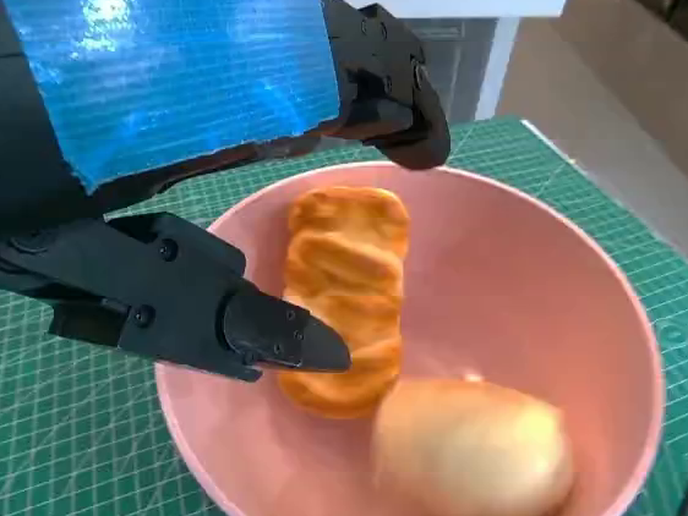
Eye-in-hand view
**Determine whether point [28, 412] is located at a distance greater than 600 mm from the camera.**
No

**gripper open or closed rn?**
The gripper is open, with a clear gap between its black fingers.

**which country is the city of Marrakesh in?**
Morocco

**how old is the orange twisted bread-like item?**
I can't tell its age from a photo.

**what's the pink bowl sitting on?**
The pink bowl is on a green mat with a grid pattern.

